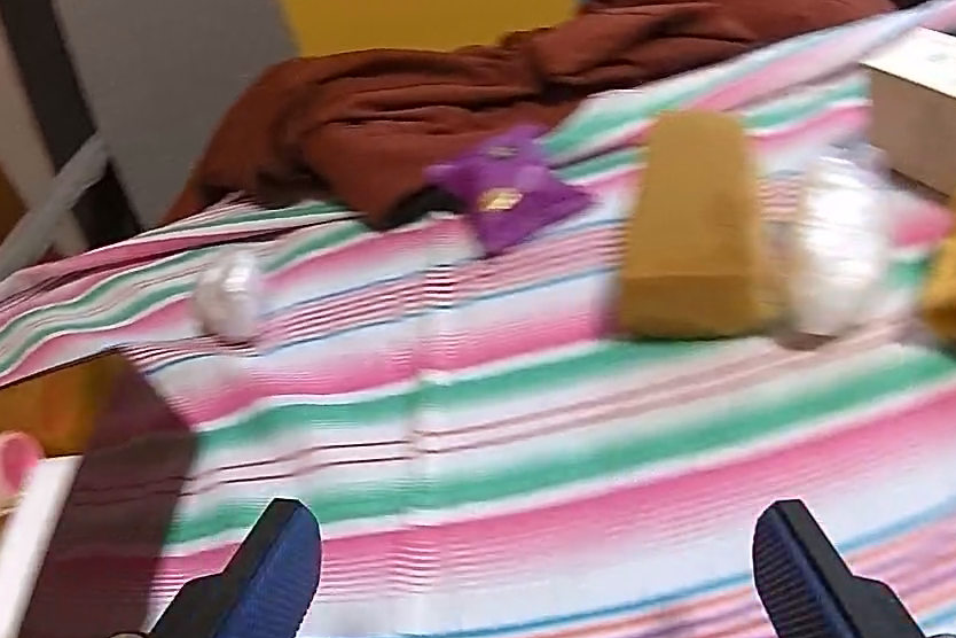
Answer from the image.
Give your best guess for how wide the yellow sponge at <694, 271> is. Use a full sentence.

The breadth of the yellow sponge at <694, 271> is about 1.8 inches.

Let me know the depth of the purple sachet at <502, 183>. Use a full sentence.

Relative to the camera, the purple sachet at <502, 183> sits at a depth of 12.5 inches.

